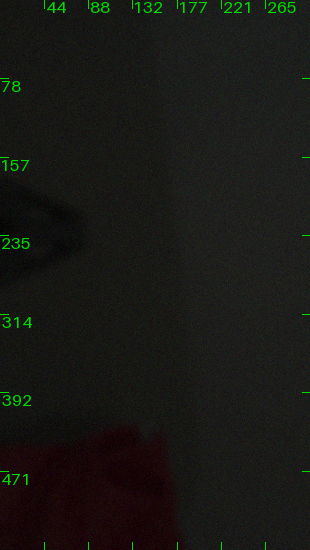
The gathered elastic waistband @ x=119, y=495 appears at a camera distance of 216 mm.
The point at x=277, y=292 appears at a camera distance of 620 mm.
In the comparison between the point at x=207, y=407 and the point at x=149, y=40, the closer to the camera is the point at x=149, y=40.
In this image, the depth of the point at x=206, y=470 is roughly 685 mm.
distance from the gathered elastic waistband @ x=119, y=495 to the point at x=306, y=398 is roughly 471 mm
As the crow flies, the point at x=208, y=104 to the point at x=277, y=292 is 336 mm.
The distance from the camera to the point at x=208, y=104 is 640 mm.
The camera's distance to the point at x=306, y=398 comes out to 615 mm.
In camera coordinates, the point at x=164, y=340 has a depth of 442 mm.
